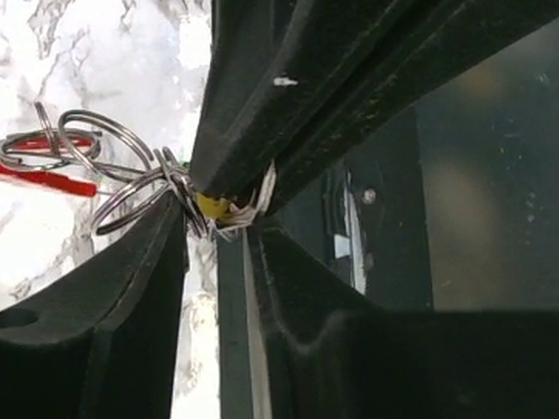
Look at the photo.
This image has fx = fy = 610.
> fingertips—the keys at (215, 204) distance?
3.7 cm from the fingertips.
